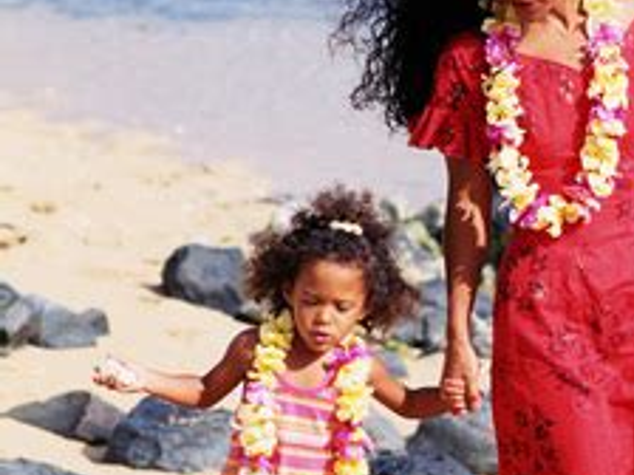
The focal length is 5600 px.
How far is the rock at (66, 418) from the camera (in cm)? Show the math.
Endpoints: (11, 409), (106, 443)
Actual span ≈ 32.1 cm
Span in pixels = sqrt((106 - 11)^2 + (443 - 409)^2) = 101 px
Distance = focal length * actual span / span in pixels = 5600 * 32.1 / 101 = 1779.8 cm
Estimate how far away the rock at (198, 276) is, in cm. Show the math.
Endpoints: (159, 281), (246, 281)
Actual span ≈ 33.3 cm
Span in pixels = 246 - 159 = 87 px
Distance = focal length * actual span / span in pixels = 5600 * 33.3 / 87 = 2143.4 cm
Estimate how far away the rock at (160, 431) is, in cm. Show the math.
Endpoints: (112, 430), (227, 446)
Actual span ≈ 35.8 cm
Span in pixels = sqrt((227 - 112)^2 + (446 - 430)^2) = 116 px
Distance = focal length * actual span / span in pixels = 5600 * 35.8 / 116 = 1728.3 cm
